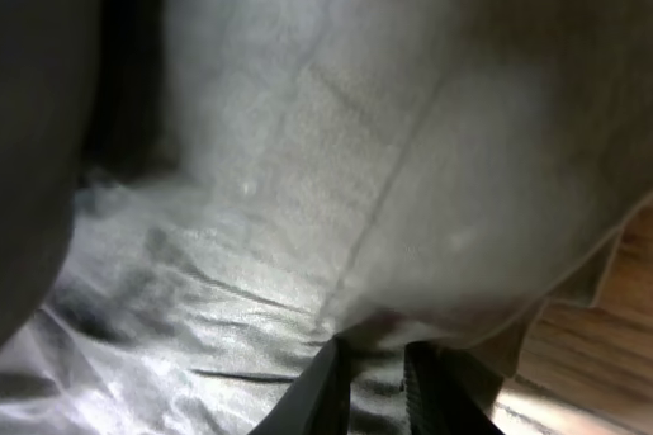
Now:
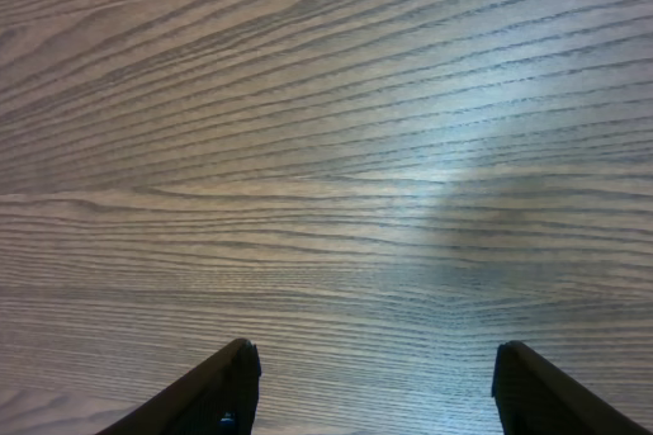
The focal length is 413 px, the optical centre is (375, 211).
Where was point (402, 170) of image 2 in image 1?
out of view
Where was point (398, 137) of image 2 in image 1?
out of view
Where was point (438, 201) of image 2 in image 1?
out of view
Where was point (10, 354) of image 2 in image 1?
out of view
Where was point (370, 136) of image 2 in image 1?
out of view
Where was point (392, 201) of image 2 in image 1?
out of view
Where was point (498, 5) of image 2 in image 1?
out of view
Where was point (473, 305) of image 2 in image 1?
out of view
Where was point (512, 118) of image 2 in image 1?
out of view
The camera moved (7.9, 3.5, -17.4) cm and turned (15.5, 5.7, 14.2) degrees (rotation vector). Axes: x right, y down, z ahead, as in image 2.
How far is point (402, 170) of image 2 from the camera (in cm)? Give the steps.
Match in image 1: out of view, so can't triangulate
Depth by eye ≈ 23.2 cm
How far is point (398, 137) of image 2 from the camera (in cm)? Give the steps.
Match in image 1: out of view, so can't triangulate
Depth by eye ≈ 23.0 cm
